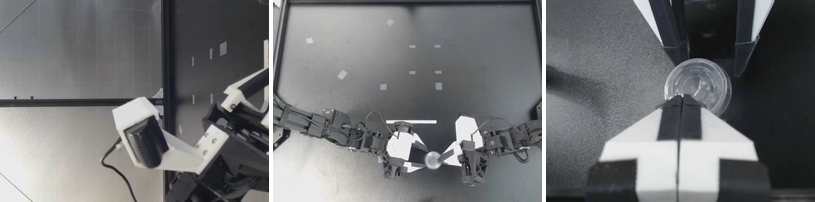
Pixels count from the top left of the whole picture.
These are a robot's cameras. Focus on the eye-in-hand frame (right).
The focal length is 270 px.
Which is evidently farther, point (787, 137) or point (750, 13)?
point (787, 137)

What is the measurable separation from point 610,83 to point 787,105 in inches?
6.07

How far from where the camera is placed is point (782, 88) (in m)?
0.195

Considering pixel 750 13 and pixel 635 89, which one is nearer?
pixel 750 13

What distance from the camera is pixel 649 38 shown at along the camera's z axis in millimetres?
248

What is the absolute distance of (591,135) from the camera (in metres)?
0.242

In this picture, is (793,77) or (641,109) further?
(641,109)

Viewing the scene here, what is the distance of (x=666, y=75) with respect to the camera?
0.232m

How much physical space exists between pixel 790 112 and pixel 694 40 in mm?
99

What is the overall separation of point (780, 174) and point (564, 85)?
214 millimetres

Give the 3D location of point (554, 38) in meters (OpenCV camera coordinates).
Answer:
(-0.136, -0.072, 0.292)

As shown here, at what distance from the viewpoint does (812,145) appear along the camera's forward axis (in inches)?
7.05

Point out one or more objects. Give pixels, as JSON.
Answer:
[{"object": "cup", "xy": [698, 86]}]

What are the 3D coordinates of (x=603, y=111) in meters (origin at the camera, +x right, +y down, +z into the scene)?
(-0.069, 0.006, 0.244)

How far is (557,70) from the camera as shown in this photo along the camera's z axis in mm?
277

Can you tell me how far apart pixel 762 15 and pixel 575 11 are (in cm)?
22.5

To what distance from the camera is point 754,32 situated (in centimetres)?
14.8

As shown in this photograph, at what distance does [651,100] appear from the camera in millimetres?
230
